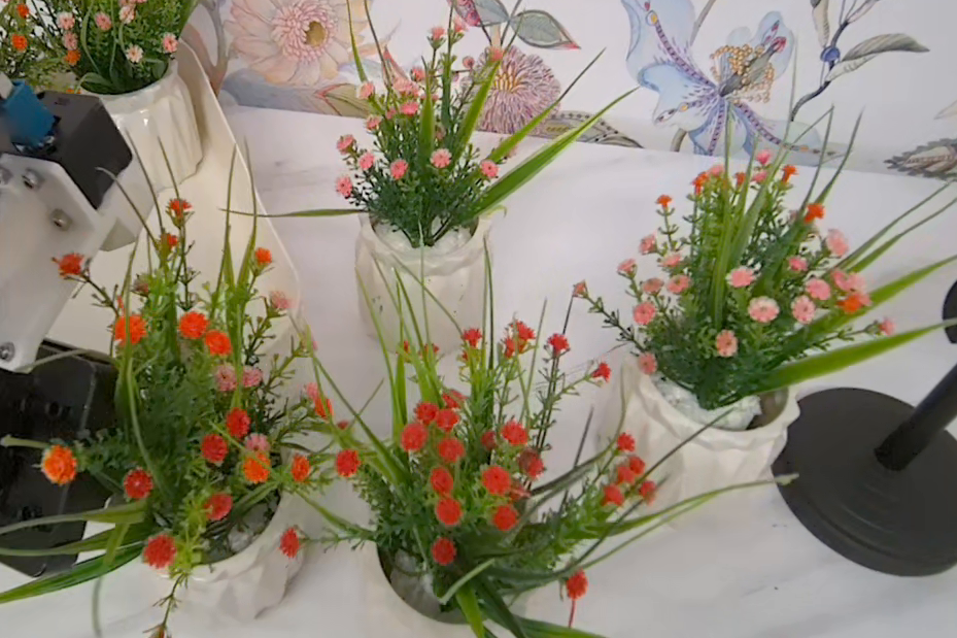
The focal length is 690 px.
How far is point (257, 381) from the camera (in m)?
0.264
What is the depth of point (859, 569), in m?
0.386
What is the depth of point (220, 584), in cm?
33.1
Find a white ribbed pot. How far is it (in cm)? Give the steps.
Pixel: (437, 272)
Edge pixels: (358, 276), (486, 283)
Size in pixels = √((486 - 358)² + (283 - 276)²) = 128 px
Physical size ≈ 8.4 cm
Depth = focal length · physical size / size in pixels = 690 · 8.4 / 128 = 45.3 cm
